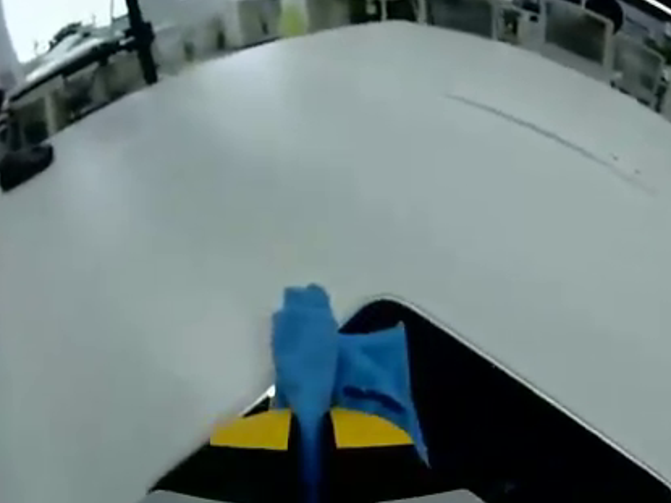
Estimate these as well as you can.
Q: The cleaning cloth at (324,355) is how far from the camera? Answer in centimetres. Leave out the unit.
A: 11.6
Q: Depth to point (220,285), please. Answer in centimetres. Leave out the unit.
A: 18.7
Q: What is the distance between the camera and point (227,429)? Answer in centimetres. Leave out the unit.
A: 8.5
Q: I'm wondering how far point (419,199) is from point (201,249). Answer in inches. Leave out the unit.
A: 6.1
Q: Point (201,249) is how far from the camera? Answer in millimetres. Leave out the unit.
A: 208
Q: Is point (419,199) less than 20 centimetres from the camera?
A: No
